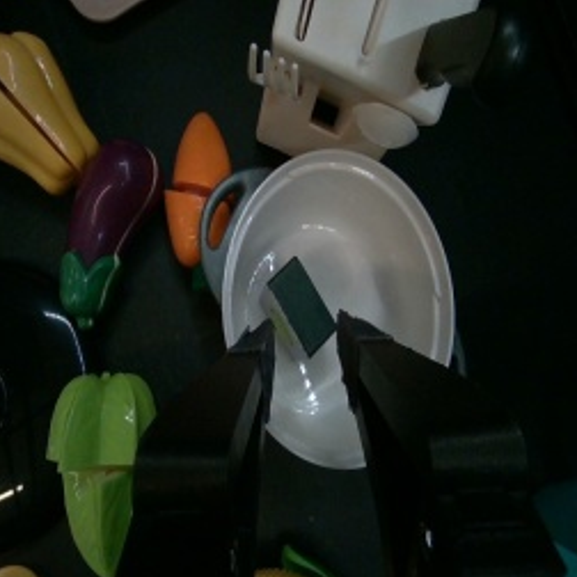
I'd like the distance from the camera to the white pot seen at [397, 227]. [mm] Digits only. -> 180
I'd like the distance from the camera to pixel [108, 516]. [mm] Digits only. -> 162
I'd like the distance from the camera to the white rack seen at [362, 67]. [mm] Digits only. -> 135
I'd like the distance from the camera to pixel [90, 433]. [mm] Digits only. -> 158
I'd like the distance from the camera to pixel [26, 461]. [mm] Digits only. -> 174
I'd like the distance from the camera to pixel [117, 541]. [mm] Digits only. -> 167
